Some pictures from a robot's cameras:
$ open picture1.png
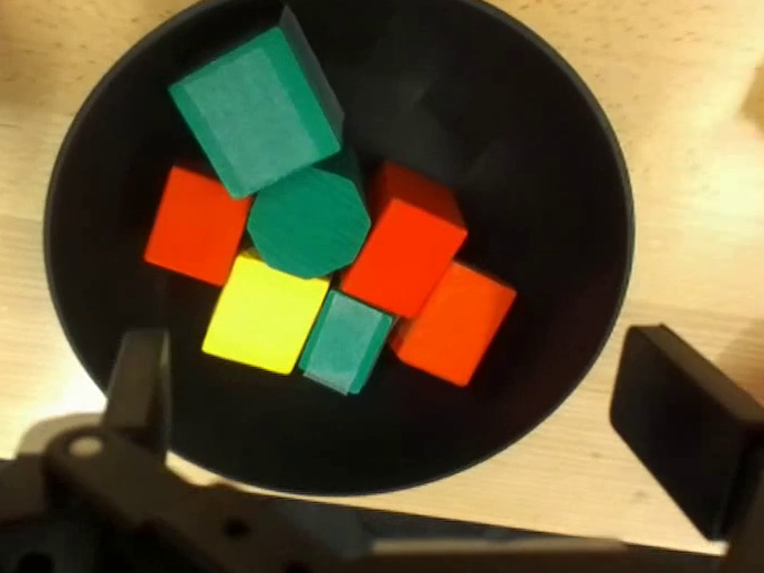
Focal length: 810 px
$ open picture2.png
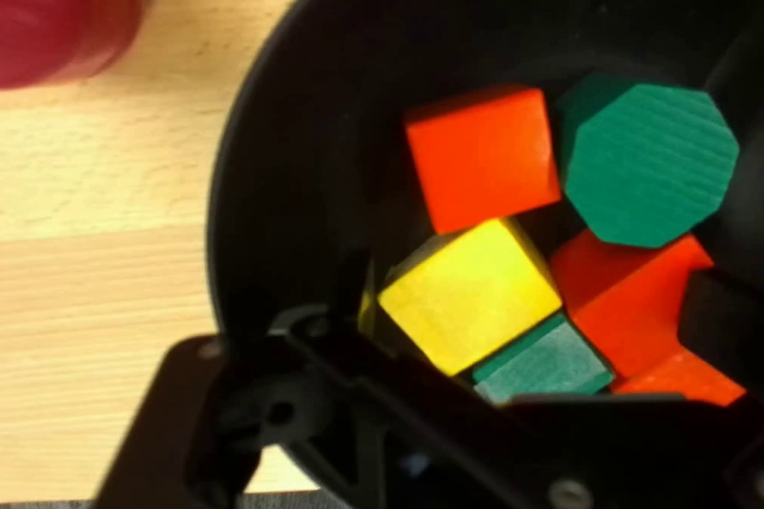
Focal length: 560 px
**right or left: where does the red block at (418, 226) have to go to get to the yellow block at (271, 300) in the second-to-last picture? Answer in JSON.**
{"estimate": "left"}

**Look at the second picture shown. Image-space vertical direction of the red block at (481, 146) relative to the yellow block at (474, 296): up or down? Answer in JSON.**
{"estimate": "up"}

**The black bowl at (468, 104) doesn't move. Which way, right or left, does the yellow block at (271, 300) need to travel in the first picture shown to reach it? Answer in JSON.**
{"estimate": "right"}

